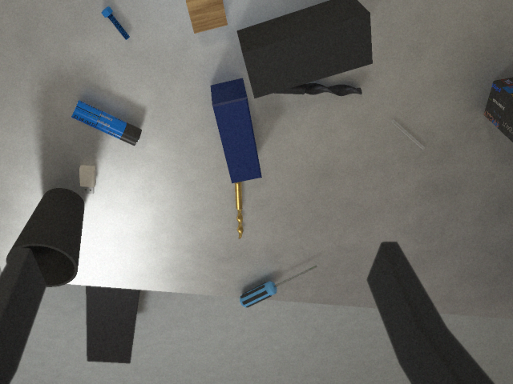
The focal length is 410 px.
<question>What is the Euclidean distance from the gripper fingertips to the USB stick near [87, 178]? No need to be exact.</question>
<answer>34 centimeters</answer>
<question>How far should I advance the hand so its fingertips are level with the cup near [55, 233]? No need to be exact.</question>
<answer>20 centimeters</answer>
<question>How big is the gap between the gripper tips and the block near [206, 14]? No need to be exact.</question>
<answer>25 centimeters</answer>
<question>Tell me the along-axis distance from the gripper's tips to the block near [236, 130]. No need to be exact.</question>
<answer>23 centimeters</answer>
